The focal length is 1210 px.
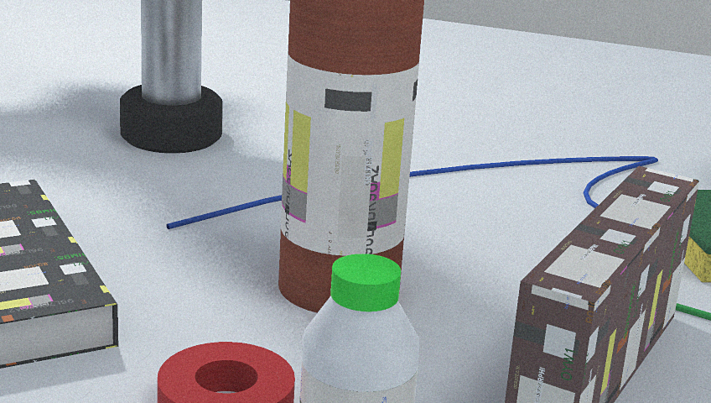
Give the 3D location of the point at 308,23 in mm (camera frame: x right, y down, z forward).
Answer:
(-25, -98, 660)

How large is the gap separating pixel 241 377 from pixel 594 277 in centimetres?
19.0

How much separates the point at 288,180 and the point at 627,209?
0.195 meters

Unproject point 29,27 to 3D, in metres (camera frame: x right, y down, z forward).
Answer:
(-0.337, -0.180, 1.247)

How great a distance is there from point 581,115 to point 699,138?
106mm

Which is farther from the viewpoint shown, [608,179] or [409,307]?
[608,179]

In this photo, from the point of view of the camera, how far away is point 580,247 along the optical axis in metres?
0.610

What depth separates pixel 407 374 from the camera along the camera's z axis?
527 mm

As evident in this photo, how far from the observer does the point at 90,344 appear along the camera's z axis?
0.665 metres

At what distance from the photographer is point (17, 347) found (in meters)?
0.645

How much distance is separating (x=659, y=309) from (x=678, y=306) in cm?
6.0

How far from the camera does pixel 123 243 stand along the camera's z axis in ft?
2.598

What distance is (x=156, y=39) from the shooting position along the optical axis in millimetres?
925

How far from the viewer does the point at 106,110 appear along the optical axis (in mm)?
1028

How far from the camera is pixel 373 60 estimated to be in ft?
2.163

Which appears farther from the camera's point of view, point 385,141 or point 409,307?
point 409,307

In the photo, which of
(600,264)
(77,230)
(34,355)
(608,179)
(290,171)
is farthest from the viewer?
(608,179)
